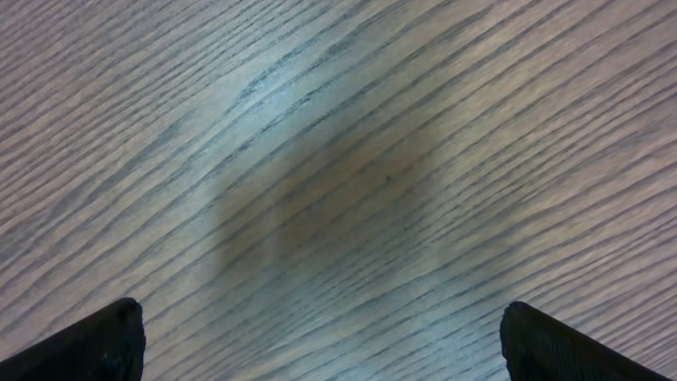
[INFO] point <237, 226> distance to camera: 17cm
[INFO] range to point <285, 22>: 16cm
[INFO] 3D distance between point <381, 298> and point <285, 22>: 14cm
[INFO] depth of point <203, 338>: 18cm
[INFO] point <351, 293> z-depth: 18cm
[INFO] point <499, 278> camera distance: 18cm
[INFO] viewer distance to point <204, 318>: 18cm
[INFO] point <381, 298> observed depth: 18cm
